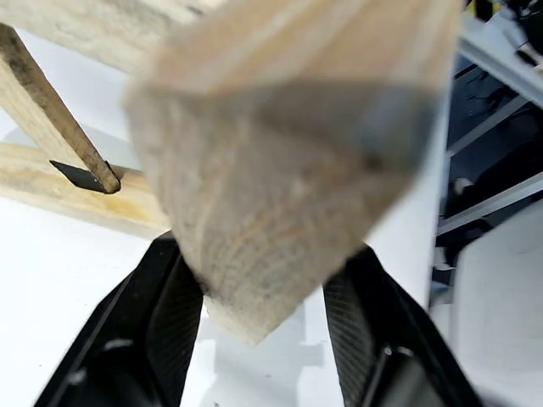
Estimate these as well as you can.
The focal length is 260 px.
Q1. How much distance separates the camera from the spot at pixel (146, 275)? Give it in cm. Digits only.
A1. 6.2

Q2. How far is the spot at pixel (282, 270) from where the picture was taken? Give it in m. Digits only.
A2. 0.061

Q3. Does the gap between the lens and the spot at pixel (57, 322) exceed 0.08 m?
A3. Yes

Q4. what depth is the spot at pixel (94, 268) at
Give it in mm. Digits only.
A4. 196

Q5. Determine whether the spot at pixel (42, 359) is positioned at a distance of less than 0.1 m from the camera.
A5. No

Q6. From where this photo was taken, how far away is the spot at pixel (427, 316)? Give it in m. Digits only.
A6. 0.061

